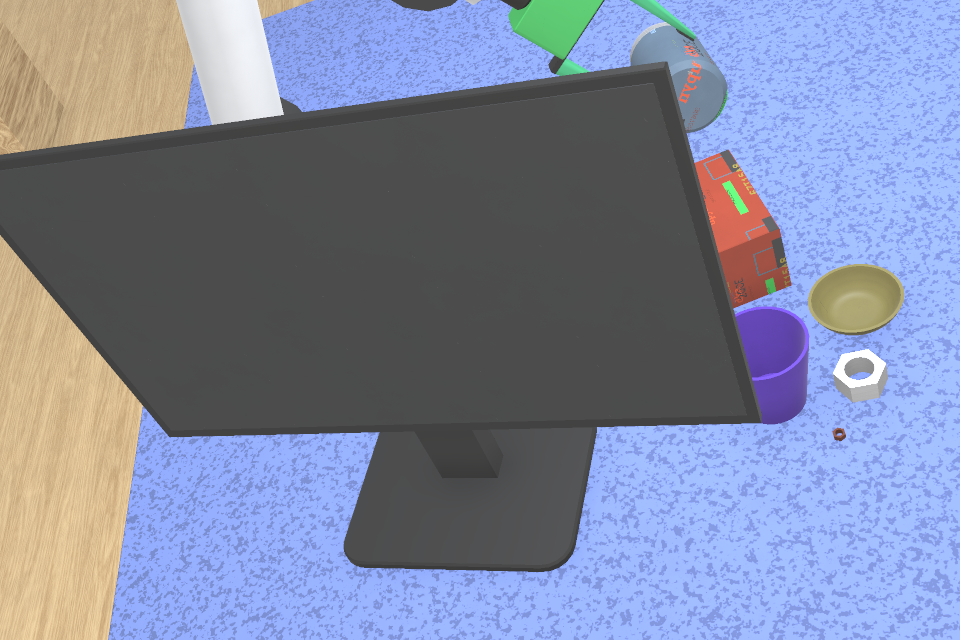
Checking the monitor @ x=408, y=293 against the bowl @ x=856, y=299, the one with less depth is the monitor.
The distance between the lens and the nut @ x=858, y=365 is 1045 millimetres.
The camera's distance to point x=210, y=136 comes out to 823 millimetres.
